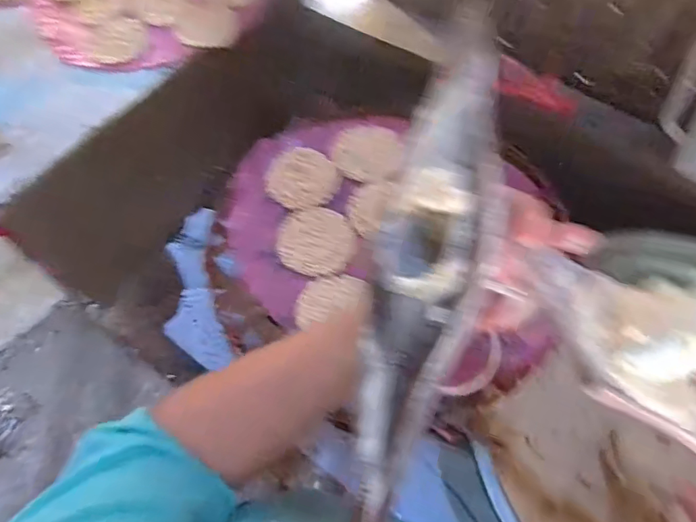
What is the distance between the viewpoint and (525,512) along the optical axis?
1.808 ft

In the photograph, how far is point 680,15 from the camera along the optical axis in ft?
2.099

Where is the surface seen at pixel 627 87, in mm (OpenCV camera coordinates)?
(420, -260, 737)

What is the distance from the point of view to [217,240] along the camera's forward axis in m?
0.541

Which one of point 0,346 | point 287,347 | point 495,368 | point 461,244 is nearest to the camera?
point 461,244

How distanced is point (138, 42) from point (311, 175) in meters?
0.294

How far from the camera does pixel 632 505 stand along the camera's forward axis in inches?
19.96

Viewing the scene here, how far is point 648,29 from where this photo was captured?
67.6 centimetres

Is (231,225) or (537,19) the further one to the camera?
(537,19)

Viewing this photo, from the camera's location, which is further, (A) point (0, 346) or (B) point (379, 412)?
(A) point (0, 346)

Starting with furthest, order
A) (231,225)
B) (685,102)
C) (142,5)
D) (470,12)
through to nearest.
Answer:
(470,12), (142,5), (685,102), (231,225)

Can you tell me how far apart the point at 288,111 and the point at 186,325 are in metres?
0.367

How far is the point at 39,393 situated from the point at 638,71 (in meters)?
1.744

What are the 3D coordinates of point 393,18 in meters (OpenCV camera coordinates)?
(0.080, -0.418, 0.857)

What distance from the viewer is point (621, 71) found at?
731mm

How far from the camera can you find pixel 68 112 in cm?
71.3

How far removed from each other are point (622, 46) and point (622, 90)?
6.5 centimetres

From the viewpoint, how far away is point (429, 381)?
209 millimetres

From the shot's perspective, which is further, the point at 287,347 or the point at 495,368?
the point at 495,368

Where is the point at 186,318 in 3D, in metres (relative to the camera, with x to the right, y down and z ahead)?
(-0.234, 0.084, 0.716)

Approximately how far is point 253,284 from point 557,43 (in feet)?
1.968

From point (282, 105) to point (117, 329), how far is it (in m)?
0.426

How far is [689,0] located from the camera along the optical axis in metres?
0.621
